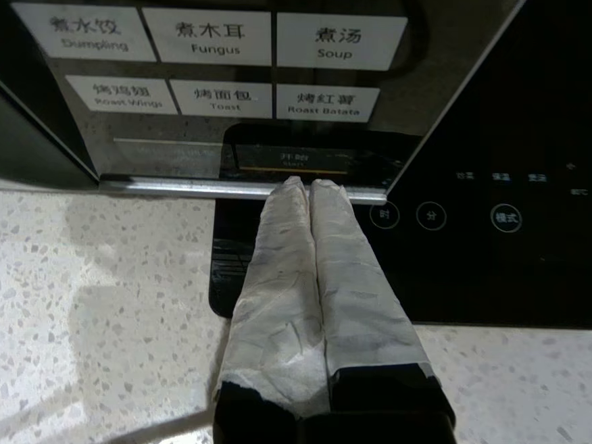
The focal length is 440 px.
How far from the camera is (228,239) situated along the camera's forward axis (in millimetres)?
184

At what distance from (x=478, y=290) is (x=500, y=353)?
0.082 feet

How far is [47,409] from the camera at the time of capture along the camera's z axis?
160mm

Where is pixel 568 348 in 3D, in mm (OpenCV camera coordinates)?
(105, 49, 179)

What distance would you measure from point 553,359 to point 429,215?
0.235ft

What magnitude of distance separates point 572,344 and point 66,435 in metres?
0.196

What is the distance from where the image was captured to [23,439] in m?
0.157

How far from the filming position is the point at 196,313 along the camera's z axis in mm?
174

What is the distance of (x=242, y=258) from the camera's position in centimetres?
18.3

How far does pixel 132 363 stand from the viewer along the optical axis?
0.548 ft

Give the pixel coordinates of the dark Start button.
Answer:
(294, 160)

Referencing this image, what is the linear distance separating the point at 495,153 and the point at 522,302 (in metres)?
0.065

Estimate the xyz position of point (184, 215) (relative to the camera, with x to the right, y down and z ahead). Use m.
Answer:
(-0.048, -0.003, 0.185)

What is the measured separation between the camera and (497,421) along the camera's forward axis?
168mm

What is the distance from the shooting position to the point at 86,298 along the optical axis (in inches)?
6.80
